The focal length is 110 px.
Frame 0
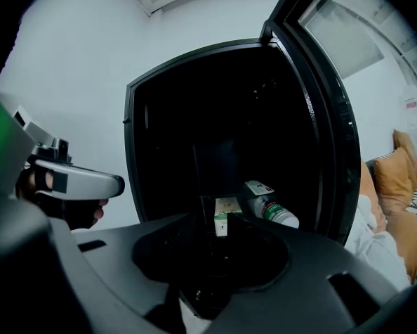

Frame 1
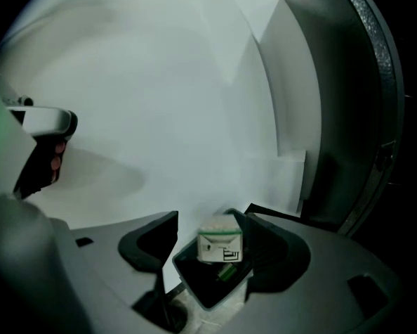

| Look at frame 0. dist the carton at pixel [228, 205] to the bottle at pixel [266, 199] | 8.3 centimetres |
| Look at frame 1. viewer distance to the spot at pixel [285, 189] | 38.2 centimetres |
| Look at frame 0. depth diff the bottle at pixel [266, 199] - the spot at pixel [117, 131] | -26.6 centimetres |
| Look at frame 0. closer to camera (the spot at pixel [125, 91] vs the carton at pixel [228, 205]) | the carton at pixel [228, 205] |
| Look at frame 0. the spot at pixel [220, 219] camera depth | 17.8 centimetres |
